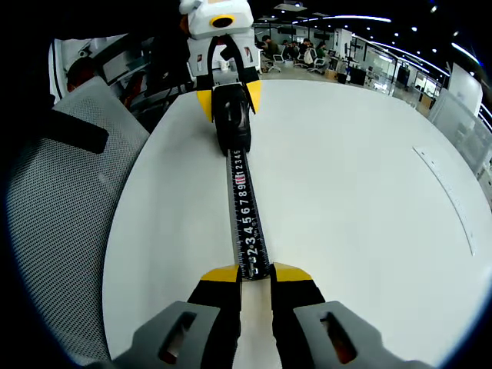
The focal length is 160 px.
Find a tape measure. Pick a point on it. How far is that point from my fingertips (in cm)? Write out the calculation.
Where the fingertips would meet: pixel (257, 263), depth ~ 12.5 cm
Tape measure: pixel (250, 241), depth ~ 12.9 cm
Ahead = object depth - fingertip depth = 12.9 - 12.5 = 0.4 cm
Right of the fingertips ~ -0.6 cm
Down from the fingertips ~ -1.9 cm
Distance = sqrt(ahead**2 + right**2 + down**2) = sqrt(0.4**2 + (-0.6)**2 + (-1.9)**2) = 2.0 cm
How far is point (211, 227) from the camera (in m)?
0.151
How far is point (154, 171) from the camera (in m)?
0.211
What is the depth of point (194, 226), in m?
0.153
